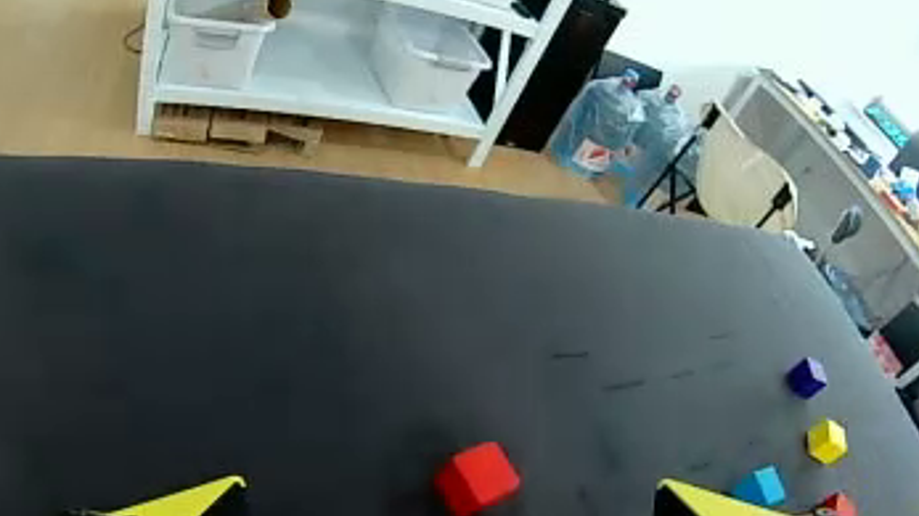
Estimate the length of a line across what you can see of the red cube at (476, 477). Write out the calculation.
True span ~ 3.9 cm
Opposite edges: (444, 495), (507, 461)
Apparent span = sqrt((507 - 444)**2 + (495 - 461)**2) = 72 px
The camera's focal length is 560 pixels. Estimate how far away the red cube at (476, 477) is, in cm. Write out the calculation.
Distance = focal length * true span / apparent span = 560 * 3.9 / 72 = 30.3 cm
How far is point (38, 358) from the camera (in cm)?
24.0
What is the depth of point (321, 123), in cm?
168.0
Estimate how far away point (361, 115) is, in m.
1.572
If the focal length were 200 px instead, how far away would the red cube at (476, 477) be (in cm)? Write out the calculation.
Distance = focal length * true span / apparent span = 200 * 3.9 / 72 = 10.8 cm
